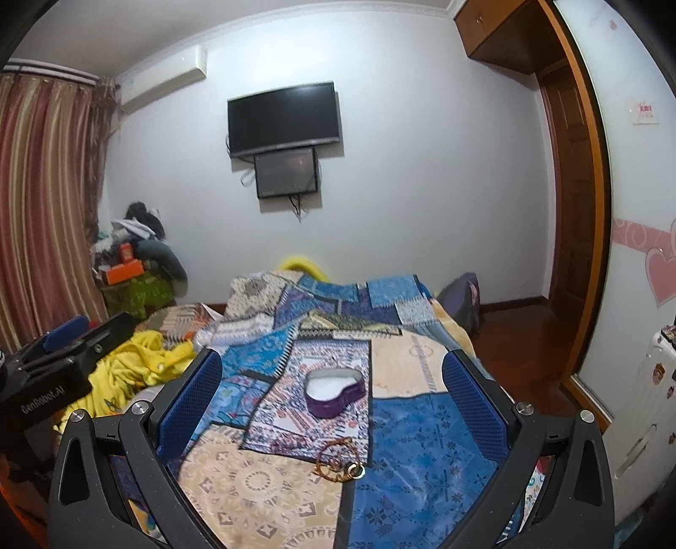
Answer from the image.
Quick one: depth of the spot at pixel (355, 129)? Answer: The z-distance from the camera to the spot at pixel (355, 129) is 148.7 cm.
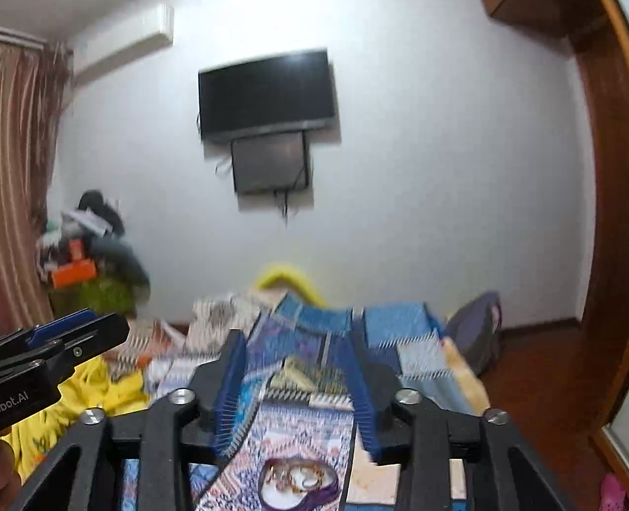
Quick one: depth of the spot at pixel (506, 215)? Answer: The z-distance from the camera to the spot at pixel (506, 215) is 150.4 cm.
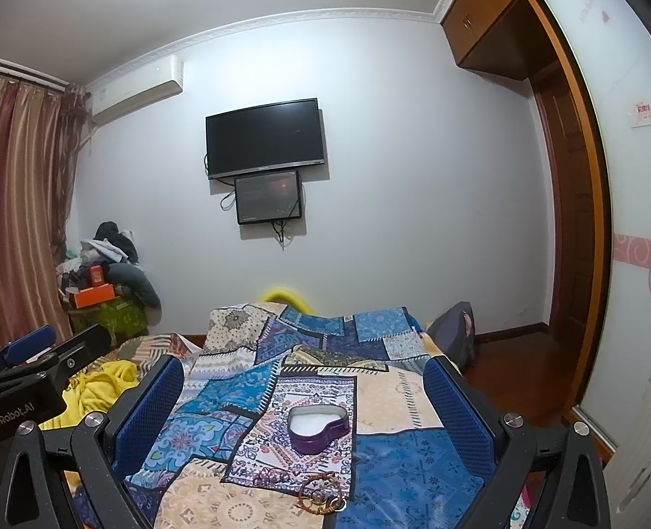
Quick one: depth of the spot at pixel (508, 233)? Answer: The z-distance from the camera to the spot at pixel (508, 233) is 172.8 cm.
